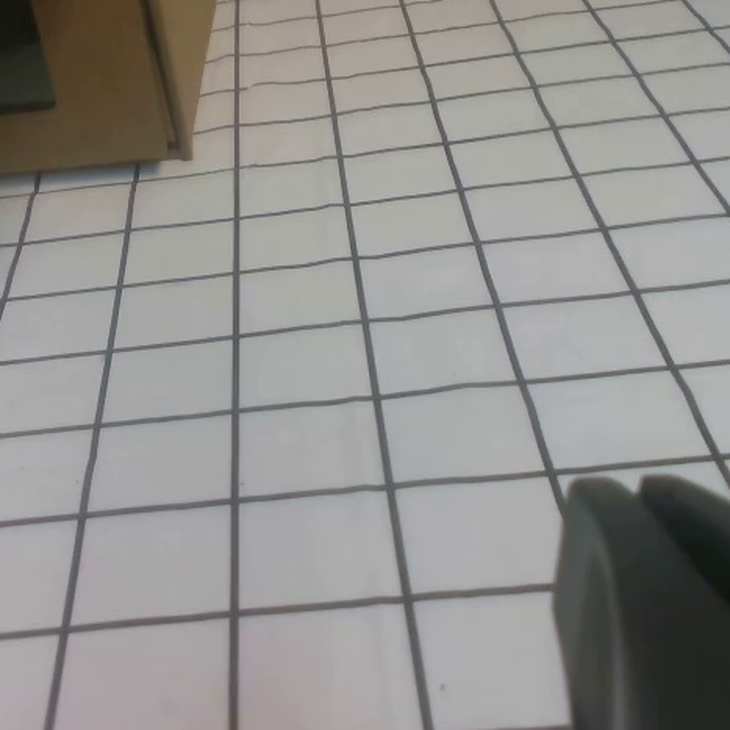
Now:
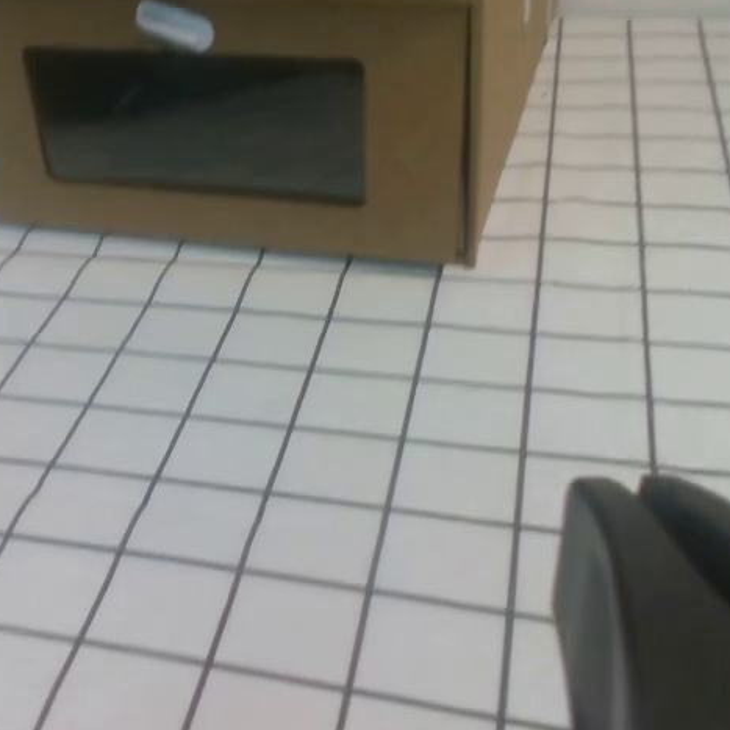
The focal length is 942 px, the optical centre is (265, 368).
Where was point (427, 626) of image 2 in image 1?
[149, 534]
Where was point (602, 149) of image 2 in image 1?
[288, 32]
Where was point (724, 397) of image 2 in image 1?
[426, 242]
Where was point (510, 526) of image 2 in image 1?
[229, 411]
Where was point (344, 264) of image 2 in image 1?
[34, 185]
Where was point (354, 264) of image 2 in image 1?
[44, 183]
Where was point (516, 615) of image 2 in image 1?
[241, 499]
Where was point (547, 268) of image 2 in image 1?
[245, 153]
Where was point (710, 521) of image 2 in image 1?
on the gripper
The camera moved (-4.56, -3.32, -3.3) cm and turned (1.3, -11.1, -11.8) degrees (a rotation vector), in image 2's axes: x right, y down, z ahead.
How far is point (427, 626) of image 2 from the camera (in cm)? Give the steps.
Same point in image 1: (149, 534)
Lens distortion: small
Without the rotation = (149, 534) rotated by (-1.3, 11.1, 11.8) degrees = (297, 546)
Parallax in x = 297 − 427 = -130 px
Pixels from centre = 297 − 265 = 32 px
Depth = (focal length × move right − pixels from centre × move ahead) / parallax = (942 × (-4.56) − 32 × (-3.3)) / (-130) = (-4295.52 − (-105.6)) / (-130) = -4189.92 / (-130) = 32.2 cm
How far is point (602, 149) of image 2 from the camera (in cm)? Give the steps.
Same point in image 1: (288, 32)
Lens distortion: small
Without the rotation = (288, 32) rotated by (-1.3, 11.1, 11.8) degrees = (540, 77)
Parallax in y = 77 − 149 = -72 px
Pixels from centre = 77 − 368 = -291 px
Depth = (focal length × move down − pixels from centre × move ahead) / parallax = (942 × (-3.32) − (-291) × (-3.3)) / (-72) = (-3127.44 − 960.3) / (-72) = -4087.74 / (-72) = 56.8 cm
